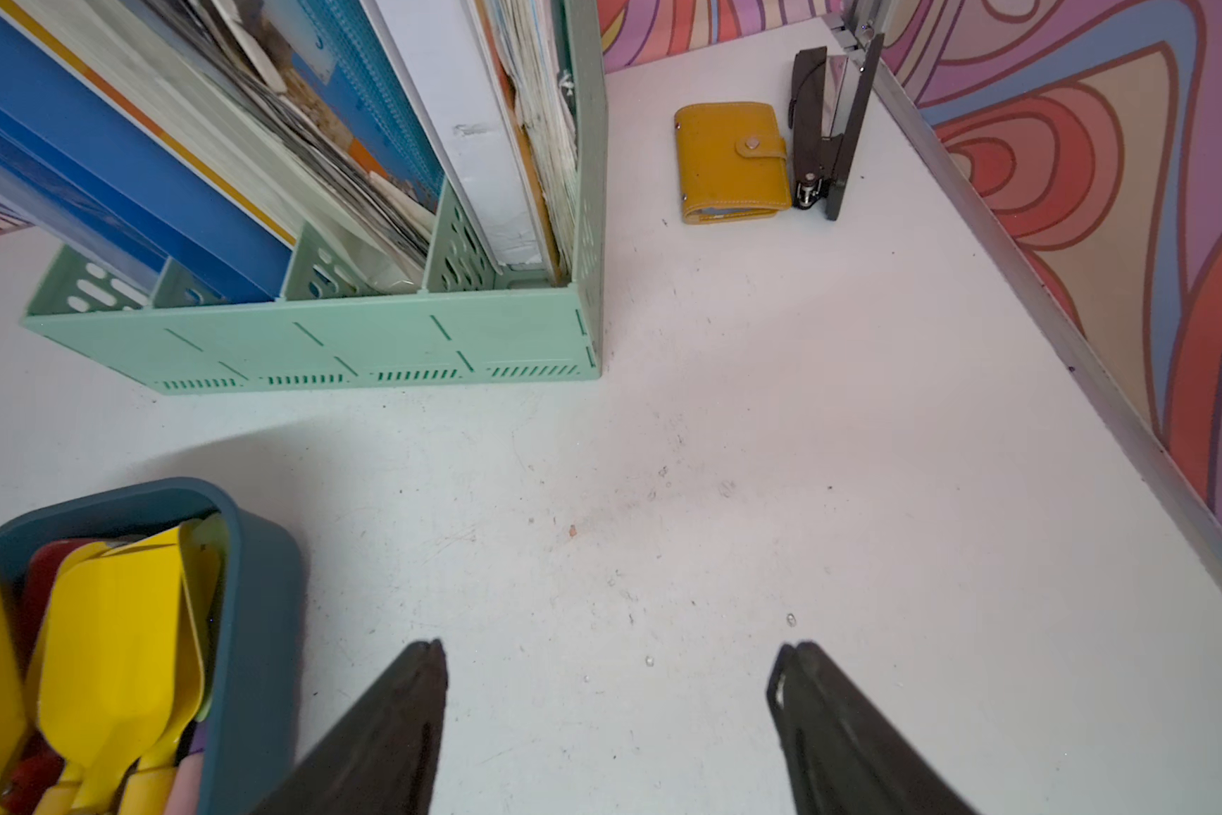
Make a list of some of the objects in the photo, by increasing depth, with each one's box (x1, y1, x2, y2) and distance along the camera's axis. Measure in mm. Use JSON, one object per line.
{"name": "black stapler", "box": [787, 32, 884, 220], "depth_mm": 374}
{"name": "yellow wallet", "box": [675, 102, 790, 224], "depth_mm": 375}

